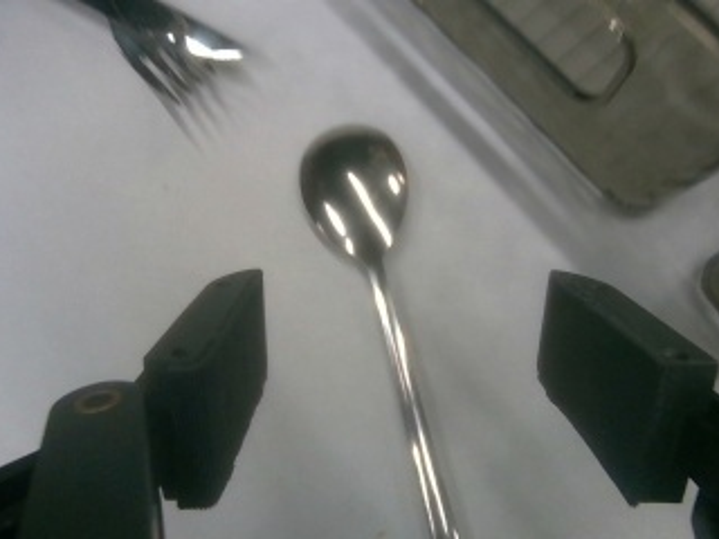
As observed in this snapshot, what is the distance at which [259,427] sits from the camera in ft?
0.540

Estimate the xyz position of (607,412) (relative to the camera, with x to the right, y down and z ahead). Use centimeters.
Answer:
(4.1, 2.3, 7.9)

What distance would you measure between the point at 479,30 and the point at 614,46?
5.5 centimetres

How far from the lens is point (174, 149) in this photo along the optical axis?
0.185 meters

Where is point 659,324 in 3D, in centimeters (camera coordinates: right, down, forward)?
(4.8, 0.9, 7.7)

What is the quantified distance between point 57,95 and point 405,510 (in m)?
0.204

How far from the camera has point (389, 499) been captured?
0.515 ft

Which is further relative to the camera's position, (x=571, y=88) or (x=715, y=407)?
(x=571, y=88)

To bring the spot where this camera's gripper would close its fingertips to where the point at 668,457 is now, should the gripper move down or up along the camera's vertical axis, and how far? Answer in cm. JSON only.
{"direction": "down", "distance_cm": 1.8}

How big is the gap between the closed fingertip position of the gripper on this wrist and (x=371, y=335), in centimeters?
5.6

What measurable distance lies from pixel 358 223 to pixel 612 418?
111 millimetres

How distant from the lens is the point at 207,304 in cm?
8.5

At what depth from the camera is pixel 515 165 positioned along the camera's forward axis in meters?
0.171

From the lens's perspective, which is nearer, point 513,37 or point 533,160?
point 513,37

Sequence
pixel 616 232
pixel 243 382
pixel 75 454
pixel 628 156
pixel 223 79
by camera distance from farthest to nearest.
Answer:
pixel 223 79 → pixel 616 232 → pixel 628 156 → pixel 243 382 → pixel 75 454

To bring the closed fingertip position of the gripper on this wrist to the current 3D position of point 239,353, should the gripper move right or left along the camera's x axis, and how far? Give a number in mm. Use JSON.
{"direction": "left", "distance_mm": 29}

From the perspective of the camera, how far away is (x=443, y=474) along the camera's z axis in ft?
0.513

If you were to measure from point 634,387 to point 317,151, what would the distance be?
0.134m

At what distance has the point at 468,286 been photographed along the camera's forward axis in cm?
16.6

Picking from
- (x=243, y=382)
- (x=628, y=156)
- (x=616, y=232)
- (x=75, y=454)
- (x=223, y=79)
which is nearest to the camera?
(x=75, y=454)

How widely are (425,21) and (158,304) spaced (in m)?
0.144

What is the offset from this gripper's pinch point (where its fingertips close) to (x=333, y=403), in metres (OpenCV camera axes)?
(-0.017, 0.036, 0.051)

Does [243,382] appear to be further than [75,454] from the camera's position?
Yes

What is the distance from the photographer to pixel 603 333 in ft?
0.263

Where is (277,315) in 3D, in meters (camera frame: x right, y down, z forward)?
(-0.029, 0.016, 0.170)

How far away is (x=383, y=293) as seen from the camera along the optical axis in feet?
0.552
